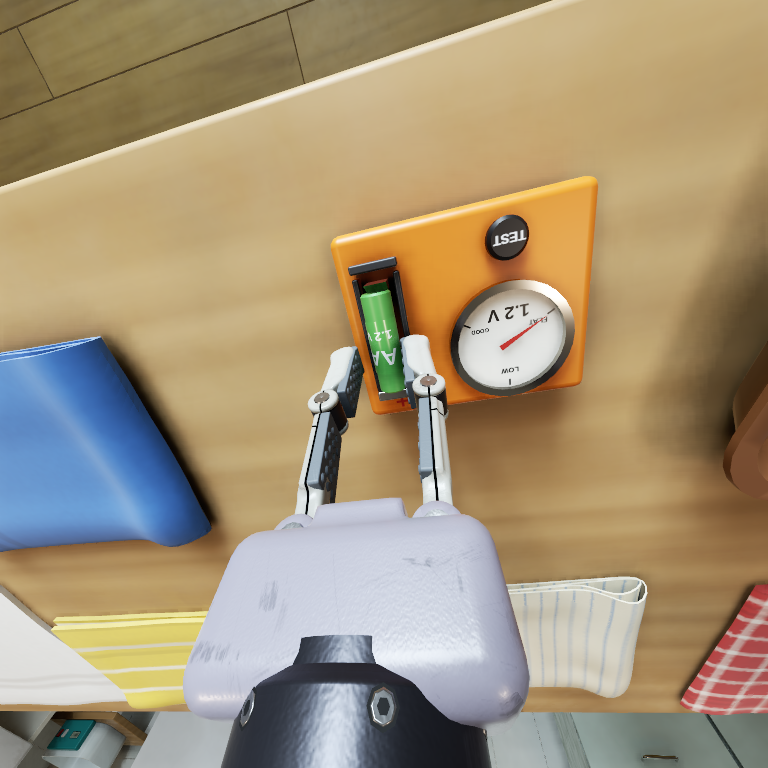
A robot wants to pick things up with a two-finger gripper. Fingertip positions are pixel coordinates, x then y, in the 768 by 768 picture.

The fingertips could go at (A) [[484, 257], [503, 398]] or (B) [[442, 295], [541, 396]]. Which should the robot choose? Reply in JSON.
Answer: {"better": "B", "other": "blocked"}

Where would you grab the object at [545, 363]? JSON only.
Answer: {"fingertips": [[450, 392], [579, 275]]}

